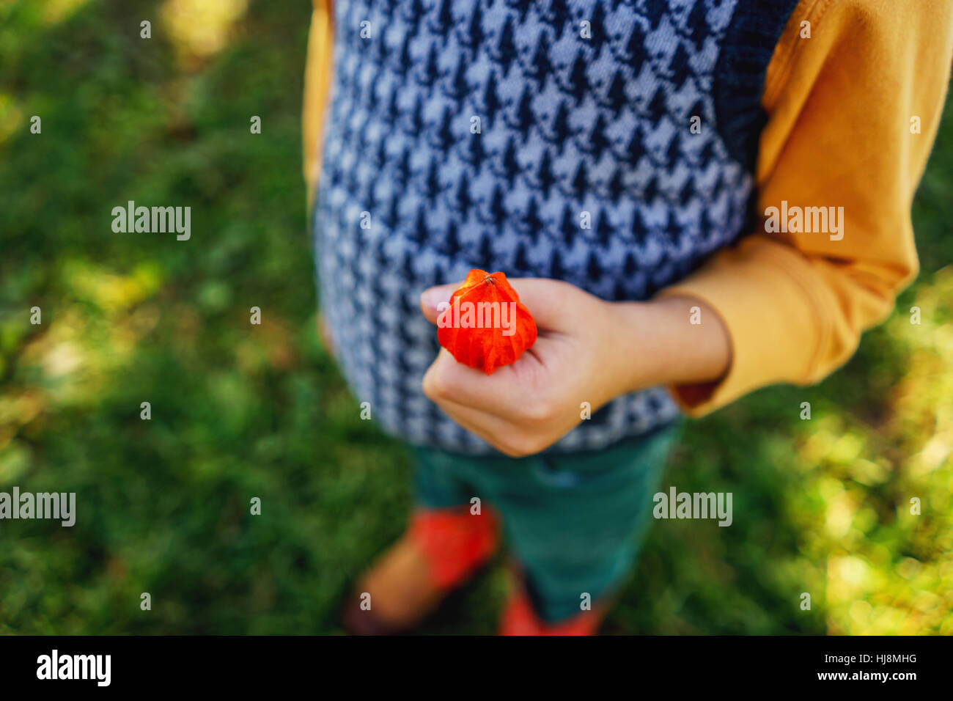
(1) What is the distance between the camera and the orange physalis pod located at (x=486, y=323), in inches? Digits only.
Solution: 12.6
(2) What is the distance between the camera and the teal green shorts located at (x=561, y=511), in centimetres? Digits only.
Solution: 53.7
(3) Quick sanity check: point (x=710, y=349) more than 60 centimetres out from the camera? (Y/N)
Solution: N
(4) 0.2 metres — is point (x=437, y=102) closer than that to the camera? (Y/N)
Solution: N
